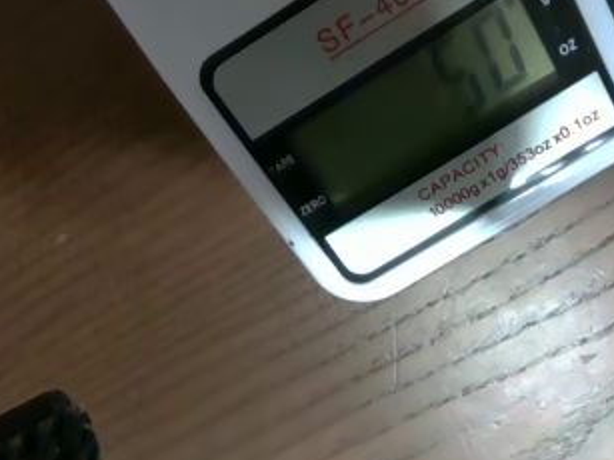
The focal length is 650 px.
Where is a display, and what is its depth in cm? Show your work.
Position in the image: (423, 111)
Endpoints: (316, 177), (538, 37)
Apparent span = sqrt((538 - 316)^2 + (177 - 37)^2) = 262 px
Actual span: about 5.1 cm
Depth = focal length * actual span / apparent span = 650 * 5.1 / 262 = 12.7 cm
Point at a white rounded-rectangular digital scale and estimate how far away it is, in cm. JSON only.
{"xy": [431, 21], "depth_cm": 12.3}
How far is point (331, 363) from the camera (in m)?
0.164
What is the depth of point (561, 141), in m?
0.134
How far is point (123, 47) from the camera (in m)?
0.140
